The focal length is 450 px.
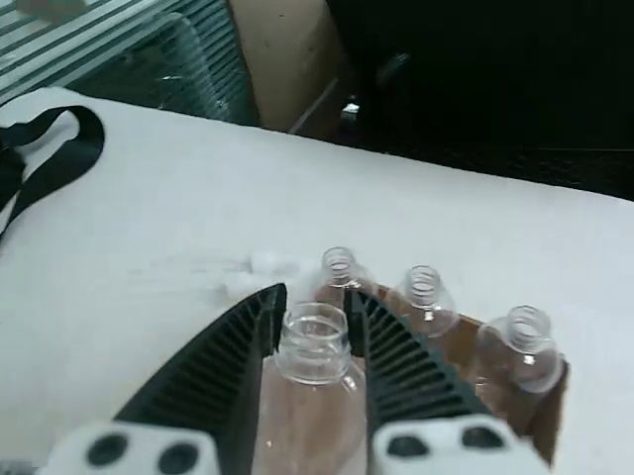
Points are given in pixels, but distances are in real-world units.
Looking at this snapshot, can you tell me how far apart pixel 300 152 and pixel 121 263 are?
0.792ft

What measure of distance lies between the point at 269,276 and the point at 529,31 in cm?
35.7

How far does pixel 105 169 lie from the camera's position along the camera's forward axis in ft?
1.748

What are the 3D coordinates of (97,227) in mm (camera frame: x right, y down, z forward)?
(-231, -11, 458)

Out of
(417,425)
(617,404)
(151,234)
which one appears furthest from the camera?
(151,234)

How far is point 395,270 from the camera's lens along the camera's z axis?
0.404 meters

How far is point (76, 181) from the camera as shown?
0.519 m

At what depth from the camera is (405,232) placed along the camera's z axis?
438 mm

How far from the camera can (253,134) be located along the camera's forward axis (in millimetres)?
583

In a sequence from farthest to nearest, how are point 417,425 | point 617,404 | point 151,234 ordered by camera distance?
point 151,234
point 617,404
point 417,425

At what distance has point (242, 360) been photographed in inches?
4.00

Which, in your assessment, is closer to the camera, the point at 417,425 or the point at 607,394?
the point at 417,425

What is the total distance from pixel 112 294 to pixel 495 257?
13.56 inches

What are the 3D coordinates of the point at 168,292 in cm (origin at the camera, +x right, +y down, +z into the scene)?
(-13.6, 4.8, 39.3)

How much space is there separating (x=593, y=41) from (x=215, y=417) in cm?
51.8

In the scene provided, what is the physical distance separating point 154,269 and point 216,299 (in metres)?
0.074

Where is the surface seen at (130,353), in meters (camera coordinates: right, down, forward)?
(-0.152, 0.091, 0.351)

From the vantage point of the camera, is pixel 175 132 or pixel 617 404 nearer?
pixel 617 404

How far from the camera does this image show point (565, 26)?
438 millimetres

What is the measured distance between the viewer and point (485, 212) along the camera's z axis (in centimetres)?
45.3

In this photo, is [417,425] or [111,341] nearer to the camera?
[417,425]

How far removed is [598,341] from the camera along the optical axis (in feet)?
1.130

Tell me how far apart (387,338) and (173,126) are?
0.563 meters
